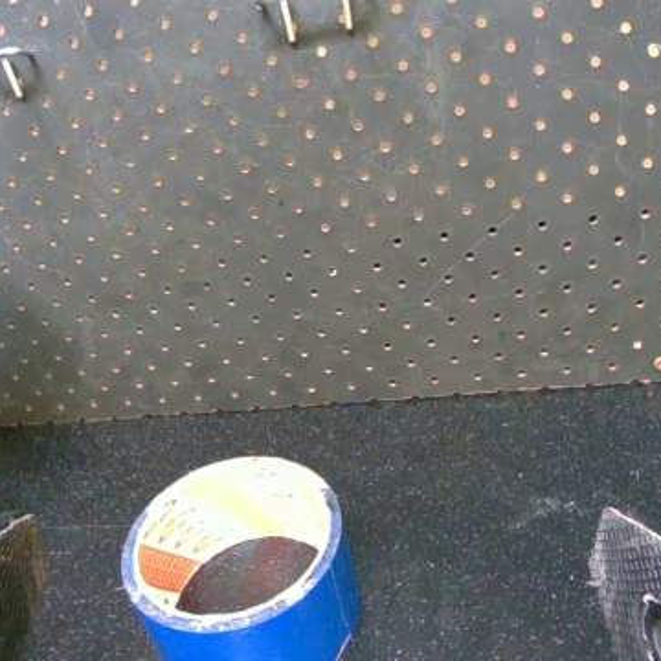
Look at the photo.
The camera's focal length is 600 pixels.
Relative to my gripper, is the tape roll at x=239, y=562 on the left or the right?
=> Left
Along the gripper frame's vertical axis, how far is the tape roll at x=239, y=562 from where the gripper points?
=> 0.159 m down
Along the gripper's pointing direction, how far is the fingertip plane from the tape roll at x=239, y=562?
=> 0.128 m
